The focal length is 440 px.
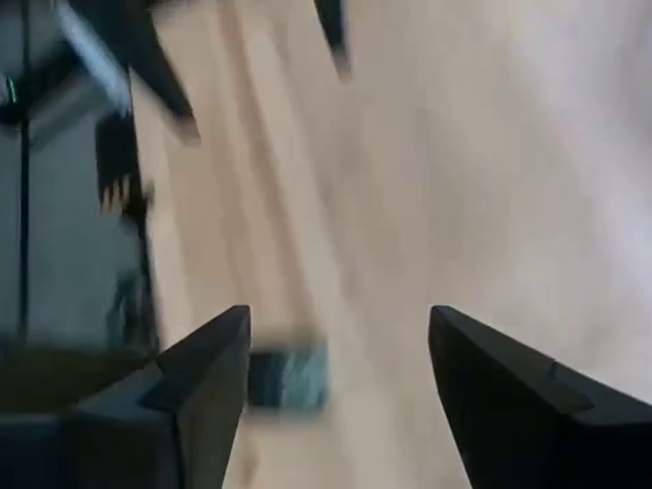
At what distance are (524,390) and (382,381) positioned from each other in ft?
0.99

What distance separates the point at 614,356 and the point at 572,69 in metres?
0.21

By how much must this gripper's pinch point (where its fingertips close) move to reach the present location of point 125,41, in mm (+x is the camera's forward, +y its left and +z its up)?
(36, 72, 89)

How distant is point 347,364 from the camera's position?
373 mm

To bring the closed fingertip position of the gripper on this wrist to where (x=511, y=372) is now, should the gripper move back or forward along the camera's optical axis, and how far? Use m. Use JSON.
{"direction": "back", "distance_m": 0.037}

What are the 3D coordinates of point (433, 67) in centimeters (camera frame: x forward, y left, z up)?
(39.6, -9.5, 15.8)

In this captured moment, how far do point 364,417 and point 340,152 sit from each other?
23.8 cm

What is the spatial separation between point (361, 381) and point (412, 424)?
0.05 meters

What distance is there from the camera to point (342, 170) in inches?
16.37

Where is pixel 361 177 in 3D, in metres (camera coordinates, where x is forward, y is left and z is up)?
(0.405, -0.032, 0.062)

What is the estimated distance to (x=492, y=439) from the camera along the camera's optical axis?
79mm

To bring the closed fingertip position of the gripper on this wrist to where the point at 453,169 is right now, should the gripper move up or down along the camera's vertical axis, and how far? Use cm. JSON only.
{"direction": "up", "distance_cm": 8.1}

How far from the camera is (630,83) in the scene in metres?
0.33

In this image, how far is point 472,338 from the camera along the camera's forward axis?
0.281ft

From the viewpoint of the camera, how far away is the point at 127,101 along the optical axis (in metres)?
0.60

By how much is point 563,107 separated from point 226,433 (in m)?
0.36

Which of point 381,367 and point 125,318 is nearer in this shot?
point 381,367

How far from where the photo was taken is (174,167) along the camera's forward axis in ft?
1.71

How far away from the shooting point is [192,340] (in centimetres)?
8.2

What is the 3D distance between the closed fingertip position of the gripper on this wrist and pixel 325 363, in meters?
0.28

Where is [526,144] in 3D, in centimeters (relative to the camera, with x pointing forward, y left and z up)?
(34.8, -15.4, 7.7)

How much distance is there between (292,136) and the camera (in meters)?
0.45

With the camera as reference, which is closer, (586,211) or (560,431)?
(560,431)

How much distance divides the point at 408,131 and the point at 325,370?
0.22m

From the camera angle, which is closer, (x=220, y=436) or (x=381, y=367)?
(x=220, y=436)

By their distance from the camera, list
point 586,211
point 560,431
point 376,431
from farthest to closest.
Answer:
point 376,431 > point 586,211 > point 560,431

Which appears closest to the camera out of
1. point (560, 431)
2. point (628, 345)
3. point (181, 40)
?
point (560, 431)
